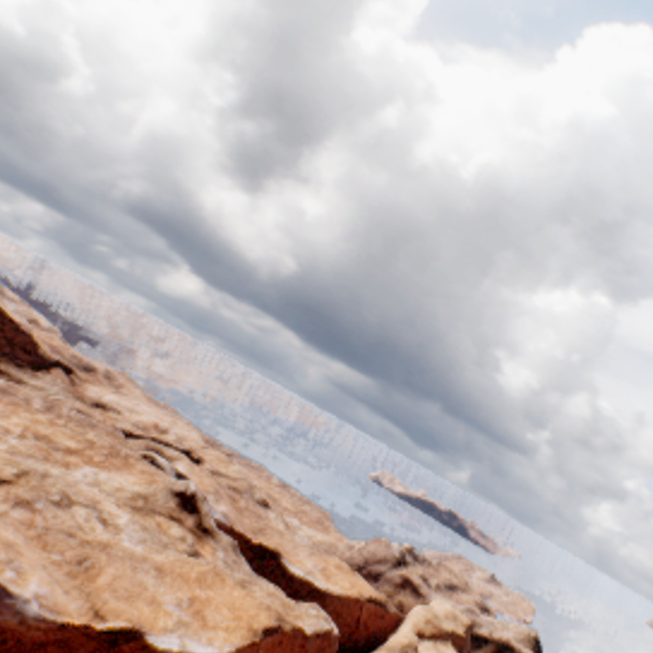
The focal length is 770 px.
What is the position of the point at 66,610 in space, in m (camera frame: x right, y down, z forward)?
(-11.25, 12.62, 34.74)

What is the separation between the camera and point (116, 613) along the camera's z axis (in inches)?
1415

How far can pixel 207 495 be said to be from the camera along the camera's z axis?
68776mm

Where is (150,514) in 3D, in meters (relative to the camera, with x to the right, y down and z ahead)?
(-12.38, 13.74, 56.43)

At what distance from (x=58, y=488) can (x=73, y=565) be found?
5958 millimetres

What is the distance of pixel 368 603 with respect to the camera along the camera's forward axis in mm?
70873

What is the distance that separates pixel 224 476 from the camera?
80633 millimetres

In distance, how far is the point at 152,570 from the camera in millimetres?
43496

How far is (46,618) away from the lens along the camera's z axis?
32.9 meters

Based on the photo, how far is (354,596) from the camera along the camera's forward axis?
70.1 m

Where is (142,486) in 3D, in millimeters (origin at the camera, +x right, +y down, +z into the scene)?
(-13732, 12424, 60200)

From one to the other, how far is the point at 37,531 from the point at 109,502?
12.1 meters

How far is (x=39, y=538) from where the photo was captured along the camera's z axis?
4042 cm

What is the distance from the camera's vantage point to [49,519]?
42198mm
